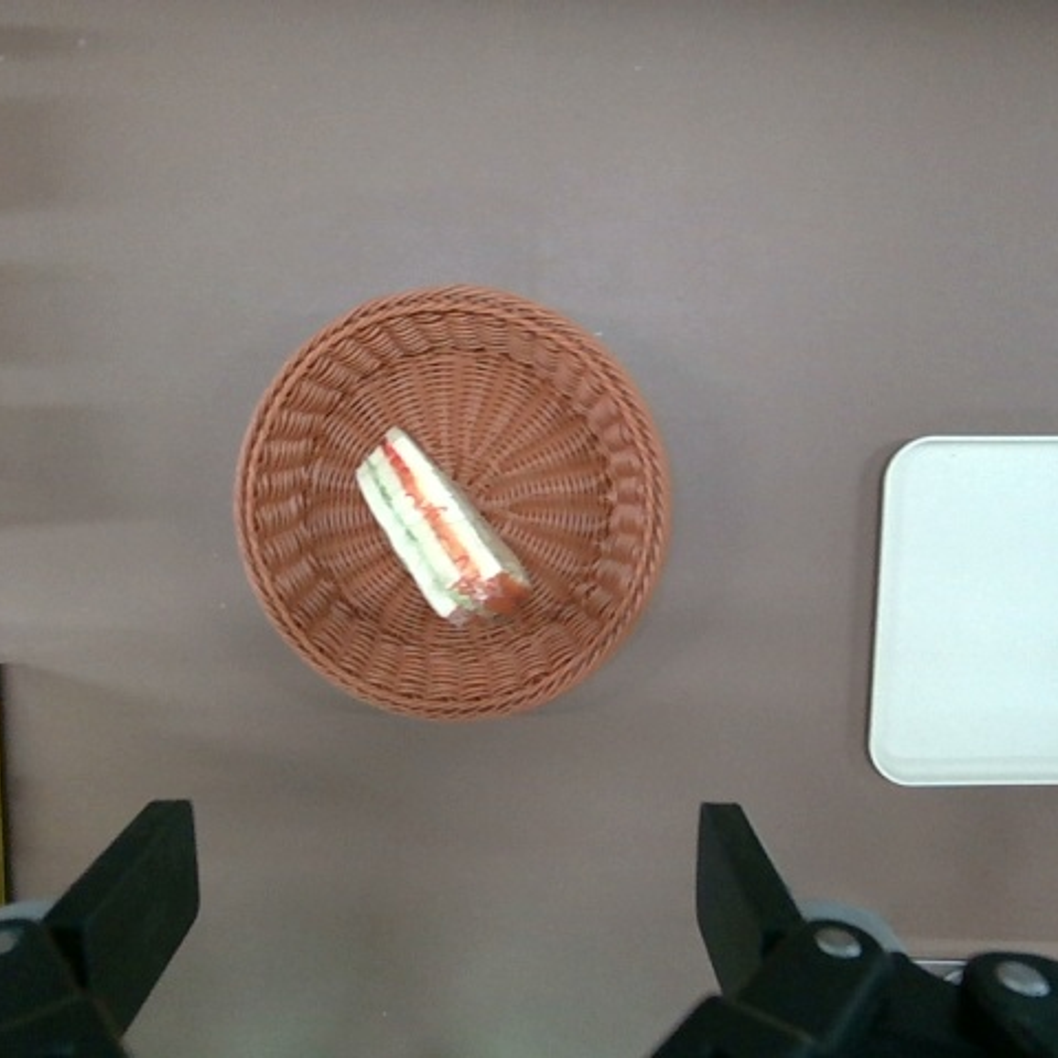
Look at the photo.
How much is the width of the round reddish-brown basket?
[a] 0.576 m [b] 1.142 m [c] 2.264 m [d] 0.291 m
d
